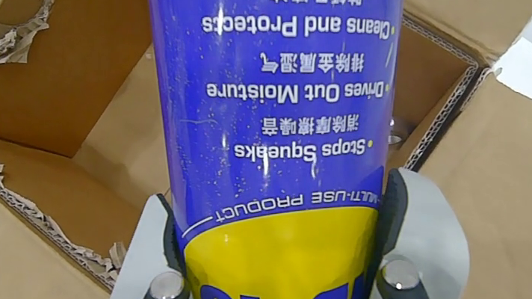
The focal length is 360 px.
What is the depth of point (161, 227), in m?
0.103
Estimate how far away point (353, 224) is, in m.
0.092
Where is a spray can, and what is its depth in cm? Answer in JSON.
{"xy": [271, 5], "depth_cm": 6.9}
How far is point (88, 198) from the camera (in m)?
0.320
